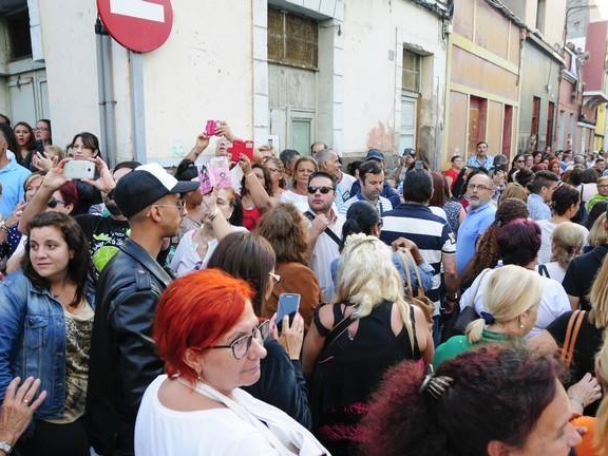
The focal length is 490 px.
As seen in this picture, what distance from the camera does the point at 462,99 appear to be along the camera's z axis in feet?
46.6

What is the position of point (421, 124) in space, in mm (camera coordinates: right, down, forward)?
(2951, -2606, 12267)

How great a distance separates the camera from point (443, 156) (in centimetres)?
1328

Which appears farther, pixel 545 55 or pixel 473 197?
pixel 545 55

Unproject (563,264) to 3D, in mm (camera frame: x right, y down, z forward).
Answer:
(1833, 258, 3438)

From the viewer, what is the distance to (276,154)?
667 cm

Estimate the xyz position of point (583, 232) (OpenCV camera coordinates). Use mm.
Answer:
(2026, 35, 3523)

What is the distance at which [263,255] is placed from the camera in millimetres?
2052

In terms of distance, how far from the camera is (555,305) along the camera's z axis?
2.71 meters

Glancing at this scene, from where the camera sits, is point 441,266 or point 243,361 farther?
point 441,266

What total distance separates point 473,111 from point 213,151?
38.4 ft

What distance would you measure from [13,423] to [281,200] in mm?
3130

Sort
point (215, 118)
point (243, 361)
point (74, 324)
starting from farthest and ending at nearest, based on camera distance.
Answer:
point (215, 118) > point (74, 324) > point (243, 361)

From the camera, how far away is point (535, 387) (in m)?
1.17

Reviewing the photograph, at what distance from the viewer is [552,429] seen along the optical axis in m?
1.17

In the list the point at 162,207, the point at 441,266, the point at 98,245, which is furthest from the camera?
the point at 441,266

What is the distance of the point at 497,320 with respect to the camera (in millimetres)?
2296

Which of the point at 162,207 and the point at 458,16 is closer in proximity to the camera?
the point at 162,207

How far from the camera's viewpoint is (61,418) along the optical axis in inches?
94.3

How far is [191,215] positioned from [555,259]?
9.00 ft

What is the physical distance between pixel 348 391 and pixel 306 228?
1025 millimetres

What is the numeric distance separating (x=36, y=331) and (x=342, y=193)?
4.15 m

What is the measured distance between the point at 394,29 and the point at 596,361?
9631 mm
